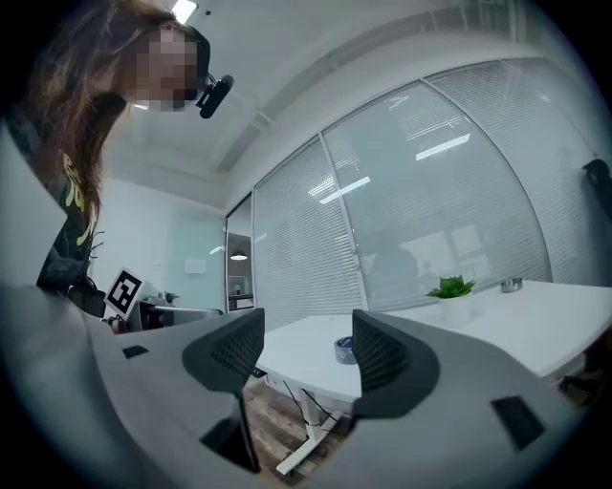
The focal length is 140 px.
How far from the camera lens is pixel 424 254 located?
613mm

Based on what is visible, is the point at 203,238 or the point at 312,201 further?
the point at 203,238

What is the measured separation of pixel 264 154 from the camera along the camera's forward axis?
68.30 inches

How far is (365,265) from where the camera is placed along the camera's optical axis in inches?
31.39

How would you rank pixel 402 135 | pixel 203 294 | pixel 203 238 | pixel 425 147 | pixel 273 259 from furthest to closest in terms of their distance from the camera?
1. pixel 203 238
2. pixel 203 294
3. pixel 273 259
4. pixel 402 135
5. pixel 425 147

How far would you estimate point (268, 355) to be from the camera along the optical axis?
0.376 meters

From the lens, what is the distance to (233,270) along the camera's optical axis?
6.944ft

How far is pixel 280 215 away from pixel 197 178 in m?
1.975

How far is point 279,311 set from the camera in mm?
1137

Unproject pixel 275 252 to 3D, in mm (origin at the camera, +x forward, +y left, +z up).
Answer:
(1284, 291, -93)

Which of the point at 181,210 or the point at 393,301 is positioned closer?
the point at 393,301

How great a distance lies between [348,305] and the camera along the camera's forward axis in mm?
812

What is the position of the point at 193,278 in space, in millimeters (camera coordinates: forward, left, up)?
(1584, 1513, -479)

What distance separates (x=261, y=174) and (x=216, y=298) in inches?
70.61

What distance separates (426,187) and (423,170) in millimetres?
113

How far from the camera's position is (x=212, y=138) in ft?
6.082

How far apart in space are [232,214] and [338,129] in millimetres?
1931
